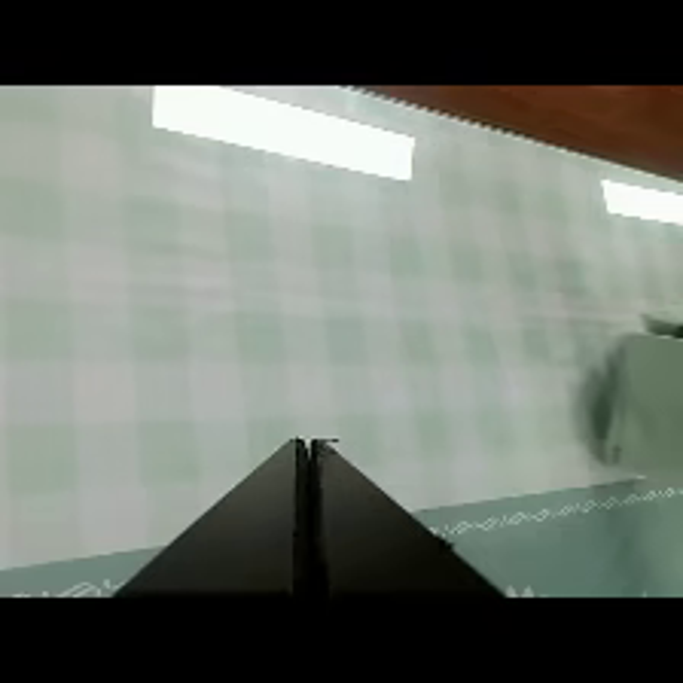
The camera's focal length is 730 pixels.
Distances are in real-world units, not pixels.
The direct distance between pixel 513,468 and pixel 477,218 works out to 238 millimetres.
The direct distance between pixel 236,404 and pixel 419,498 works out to 172 millimetres.
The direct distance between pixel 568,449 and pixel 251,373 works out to 344 millimetres.
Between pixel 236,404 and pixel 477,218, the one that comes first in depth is pixel 236,404.
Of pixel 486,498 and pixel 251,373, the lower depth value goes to pixel 251,373.
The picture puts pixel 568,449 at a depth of 692 millimetres.
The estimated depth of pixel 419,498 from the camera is 571 millimetres.
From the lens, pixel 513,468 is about 642 millimetres away.
